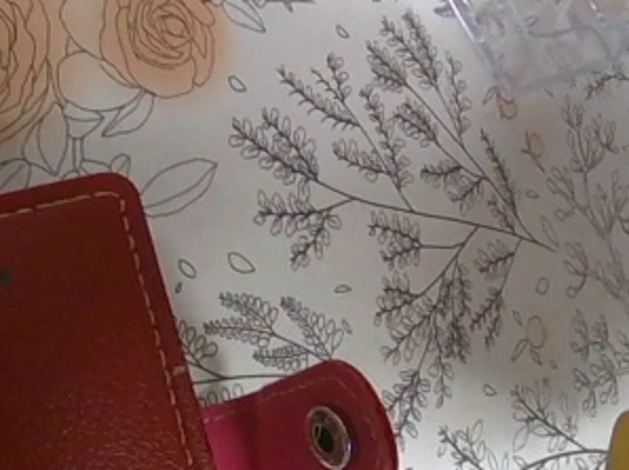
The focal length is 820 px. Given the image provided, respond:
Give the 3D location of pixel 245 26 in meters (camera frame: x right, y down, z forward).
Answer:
(-0.015, -0.045, 0.172)

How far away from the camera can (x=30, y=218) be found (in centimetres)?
11.6

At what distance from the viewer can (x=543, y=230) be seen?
247 millimetres

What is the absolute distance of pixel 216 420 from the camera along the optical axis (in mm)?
141

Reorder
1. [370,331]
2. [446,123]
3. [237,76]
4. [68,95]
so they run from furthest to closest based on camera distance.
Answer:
1. [446,123]
2. [370,331]
3. [237,76]
4. [68,95]

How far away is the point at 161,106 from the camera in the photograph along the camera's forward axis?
15.4cm

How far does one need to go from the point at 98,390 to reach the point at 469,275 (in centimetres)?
12.3

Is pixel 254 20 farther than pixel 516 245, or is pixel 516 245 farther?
pixel 516 245

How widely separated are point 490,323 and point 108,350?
0.415 ft

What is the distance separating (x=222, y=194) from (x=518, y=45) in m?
0.120

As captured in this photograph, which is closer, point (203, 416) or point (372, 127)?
point (203, 416)

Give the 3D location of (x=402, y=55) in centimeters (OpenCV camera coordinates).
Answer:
(2.2, -4.6, 20.8)

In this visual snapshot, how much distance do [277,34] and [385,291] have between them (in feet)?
0.210

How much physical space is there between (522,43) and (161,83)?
0.128 metres

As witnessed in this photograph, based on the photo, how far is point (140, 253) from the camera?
0.128 m

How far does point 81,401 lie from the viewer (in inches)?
4.62

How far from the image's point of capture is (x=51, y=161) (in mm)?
137

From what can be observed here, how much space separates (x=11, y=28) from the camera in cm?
13.3

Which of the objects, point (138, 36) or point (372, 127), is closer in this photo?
point (138, 36)

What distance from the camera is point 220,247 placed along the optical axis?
0.161 m

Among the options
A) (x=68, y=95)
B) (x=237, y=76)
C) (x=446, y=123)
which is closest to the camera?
(x=68, y=95)

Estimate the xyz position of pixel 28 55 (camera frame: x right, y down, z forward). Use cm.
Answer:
(-4.9, -3.1, 13.5)

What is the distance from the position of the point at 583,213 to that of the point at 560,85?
1.62 inches
